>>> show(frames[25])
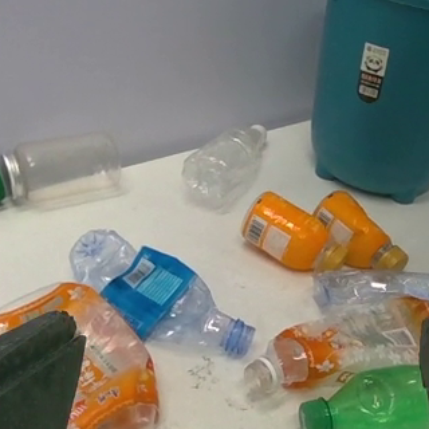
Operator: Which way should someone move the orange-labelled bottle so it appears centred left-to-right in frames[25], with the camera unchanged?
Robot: left
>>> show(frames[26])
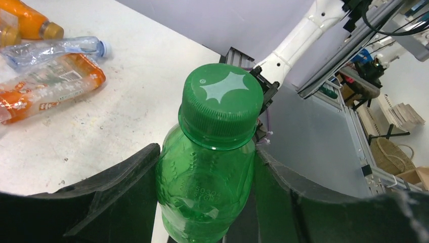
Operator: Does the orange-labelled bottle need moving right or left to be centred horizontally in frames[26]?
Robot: right
